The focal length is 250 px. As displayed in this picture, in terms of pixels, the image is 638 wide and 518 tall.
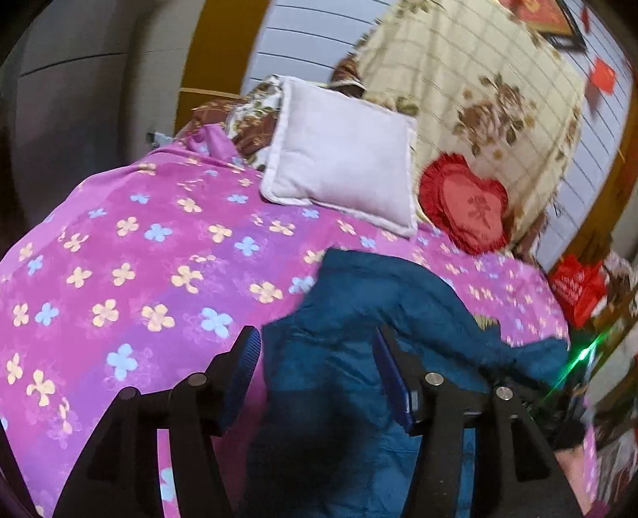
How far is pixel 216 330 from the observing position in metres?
0.26

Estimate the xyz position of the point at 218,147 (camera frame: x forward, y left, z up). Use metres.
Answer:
(0.558, 0.255, 0.287)

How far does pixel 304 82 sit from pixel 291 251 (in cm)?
50.2

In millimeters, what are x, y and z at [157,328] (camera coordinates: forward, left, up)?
(228, 179, -76)

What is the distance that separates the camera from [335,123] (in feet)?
1.81

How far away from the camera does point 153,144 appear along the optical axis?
3.417 feet

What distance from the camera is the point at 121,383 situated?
16.5cm

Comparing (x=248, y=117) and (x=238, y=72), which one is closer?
(x=248, y=117)

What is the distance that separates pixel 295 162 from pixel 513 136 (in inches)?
31.63

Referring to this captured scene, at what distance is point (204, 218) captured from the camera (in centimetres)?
38.5

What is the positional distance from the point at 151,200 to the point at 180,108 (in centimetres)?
87.2

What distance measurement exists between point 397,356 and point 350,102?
684 mm

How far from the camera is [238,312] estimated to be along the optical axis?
0.930 feet

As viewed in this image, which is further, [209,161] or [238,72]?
[238,72]

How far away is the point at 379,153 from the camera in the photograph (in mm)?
578

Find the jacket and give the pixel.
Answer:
(357, 319)

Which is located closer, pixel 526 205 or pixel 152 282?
pixel 152 282

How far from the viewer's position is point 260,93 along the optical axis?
0.69m
